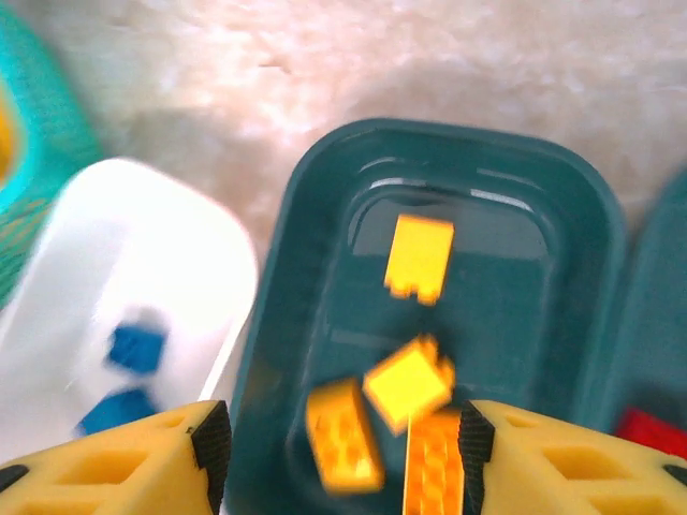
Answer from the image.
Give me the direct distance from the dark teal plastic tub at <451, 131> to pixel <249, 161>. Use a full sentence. Taking depth into account, the dark teal plastic tub at <451, 131> and pixel <249, 161> are 16.3 centimetres apart.
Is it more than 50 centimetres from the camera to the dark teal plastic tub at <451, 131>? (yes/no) No
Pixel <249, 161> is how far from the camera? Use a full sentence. From the viewpoint of this photo, pixel <249, 161> is 31.3 centimetres away.
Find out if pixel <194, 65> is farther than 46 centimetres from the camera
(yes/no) No
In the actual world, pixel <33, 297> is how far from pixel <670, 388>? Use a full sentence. The actual distance between pixel <33, 297> and pixel <670, 388> is close to 39.4 centimetres.
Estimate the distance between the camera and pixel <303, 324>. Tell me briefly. Pixel <303, 324> sits 27.1 centimetres from the camera.
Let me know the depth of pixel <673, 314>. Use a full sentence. From the look of it, pixel <673, 314> is 22.4 centimetres from the camera.
